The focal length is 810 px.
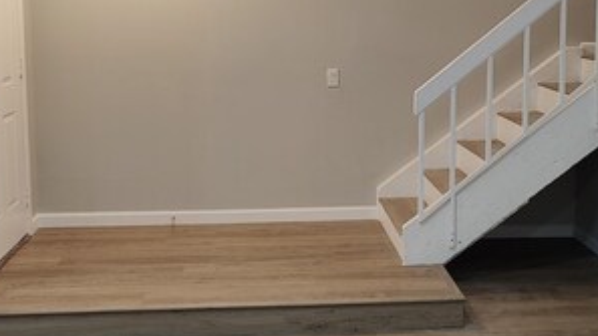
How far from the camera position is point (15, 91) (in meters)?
4.80

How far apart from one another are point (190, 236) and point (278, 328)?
1363 millimetres

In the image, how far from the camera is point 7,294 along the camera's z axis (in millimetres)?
4060

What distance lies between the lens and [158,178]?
209 inches

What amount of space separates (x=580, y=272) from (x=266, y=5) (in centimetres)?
253

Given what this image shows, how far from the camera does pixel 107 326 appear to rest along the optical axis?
3864 mm

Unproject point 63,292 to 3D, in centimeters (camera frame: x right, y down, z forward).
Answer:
(-114, 60, 408)

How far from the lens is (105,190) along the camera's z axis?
5.31 meters

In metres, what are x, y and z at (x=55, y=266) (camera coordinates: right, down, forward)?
(-1.30, 0.52, 4.51)

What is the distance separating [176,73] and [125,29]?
16.2 inches

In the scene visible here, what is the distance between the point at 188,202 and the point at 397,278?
1.73 m

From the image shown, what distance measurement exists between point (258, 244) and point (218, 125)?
866 mm

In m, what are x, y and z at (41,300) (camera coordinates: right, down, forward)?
(-1.21, 0.62, 3.97)

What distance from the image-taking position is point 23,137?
16.4 feet

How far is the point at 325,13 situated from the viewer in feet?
16.8

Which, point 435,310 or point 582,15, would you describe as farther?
point 582,15

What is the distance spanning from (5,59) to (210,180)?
1.45 meters

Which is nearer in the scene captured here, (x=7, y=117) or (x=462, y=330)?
(x=462, y=330)

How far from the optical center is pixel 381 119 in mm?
5257

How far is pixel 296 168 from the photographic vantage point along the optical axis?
5301 millimetres

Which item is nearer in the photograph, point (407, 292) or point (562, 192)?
point (407, 292)
